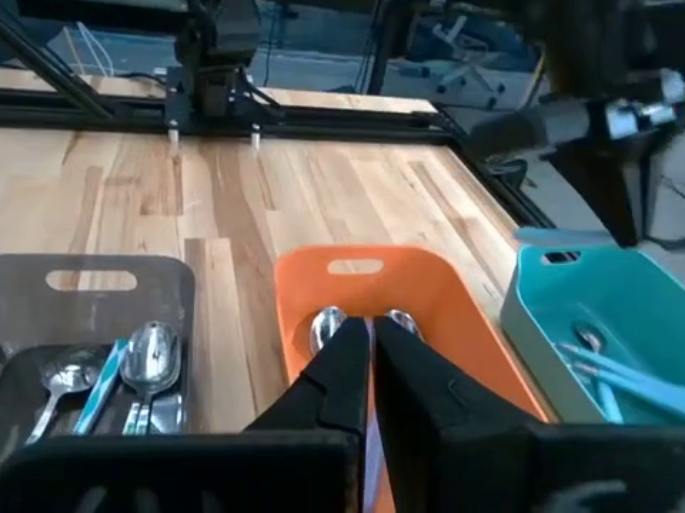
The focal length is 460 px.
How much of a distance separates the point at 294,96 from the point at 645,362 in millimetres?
618

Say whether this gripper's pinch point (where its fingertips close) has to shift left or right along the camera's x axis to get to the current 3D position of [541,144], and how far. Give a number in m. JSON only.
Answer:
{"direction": "right", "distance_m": 0.093}

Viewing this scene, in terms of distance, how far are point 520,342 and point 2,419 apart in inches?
15.39

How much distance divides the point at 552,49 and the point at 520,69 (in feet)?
13.009

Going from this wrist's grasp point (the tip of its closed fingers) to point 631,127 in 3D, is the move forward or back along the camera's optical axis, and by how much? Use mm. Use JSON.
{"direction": "forward", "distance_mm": 153}

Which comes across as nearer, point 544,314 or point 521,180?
point 544,314

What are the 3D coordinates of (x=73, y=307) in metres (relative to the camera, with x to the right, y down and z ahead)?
(-0.194, 0.036, 0.326)

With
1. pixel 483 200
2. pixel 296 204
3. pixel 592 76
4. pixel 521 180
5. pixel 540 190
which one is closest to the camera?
pixel 592 76

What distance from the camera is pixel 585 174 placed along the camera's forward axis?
11.50 inches

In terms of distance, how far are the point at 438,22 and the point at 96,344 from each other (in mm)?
3826

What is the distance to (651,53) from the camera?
0.243 metres

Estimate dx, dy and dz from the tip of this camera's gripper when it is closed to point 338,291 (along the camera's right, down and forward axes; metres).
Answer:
(-0.010, 0.010, 0.278)

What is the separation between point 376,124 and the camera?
0.724 m

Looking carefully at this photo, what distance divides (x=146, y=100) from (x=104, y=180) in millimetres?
181

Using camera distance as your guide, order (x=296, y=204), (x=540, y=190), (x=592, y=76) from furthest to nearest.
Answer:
(x=540, y=190), (x=296, y=204), (x=592, y=76)

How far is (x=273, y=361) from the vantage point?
0.366 meters

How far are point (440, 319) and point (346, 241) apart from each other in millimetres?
162

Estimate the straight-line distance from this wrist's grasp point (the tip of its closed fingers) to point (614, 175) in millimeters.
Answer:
241

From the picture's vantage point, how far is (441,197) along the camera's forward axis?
617 mm

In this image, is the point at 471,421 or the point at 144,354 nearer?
the point at 471,421

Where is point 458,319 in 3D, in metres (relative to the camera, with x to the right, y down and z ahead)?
(0.088, 0.048, 0.356)

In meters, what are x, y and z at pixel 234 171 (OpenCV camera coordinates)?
(-0.134, -0.105, 0.571)

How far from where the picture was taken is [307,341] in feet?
1.247

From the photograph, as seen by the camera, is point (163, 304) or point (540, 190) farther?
point (540, 190)

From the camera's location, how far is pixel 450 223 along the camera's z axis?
574 millimetres

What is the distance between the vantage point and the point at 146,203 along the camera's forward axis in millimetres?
490

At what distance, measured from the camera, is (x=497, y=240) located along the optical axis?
562 millimetres
